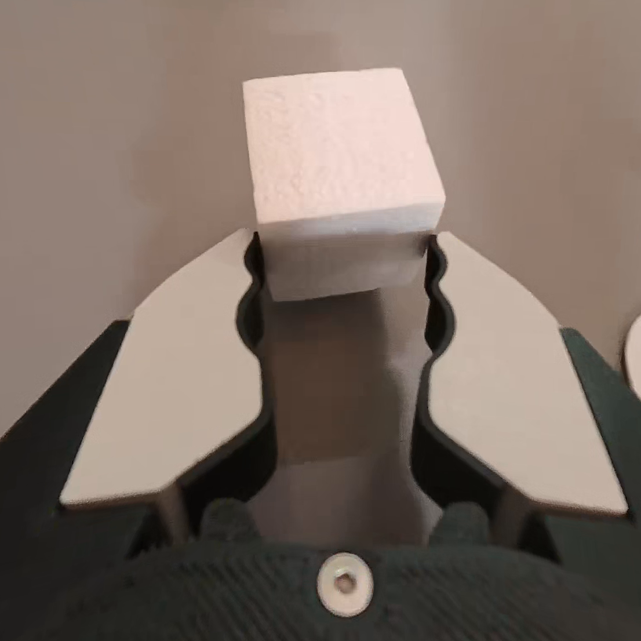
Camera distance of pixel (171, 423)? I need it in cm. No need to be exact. 8 centimeters
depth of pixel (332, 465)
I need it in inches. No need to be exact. 6 inches
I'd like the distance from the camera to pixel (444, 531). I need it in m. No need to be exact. 0.06 meters
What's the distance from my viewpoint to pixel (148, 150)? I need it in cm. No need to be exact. 19 centimeters
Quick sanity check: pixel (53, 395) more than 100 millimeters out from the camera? no
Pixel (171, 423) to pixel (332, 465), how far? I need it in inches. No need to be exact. 4 inches
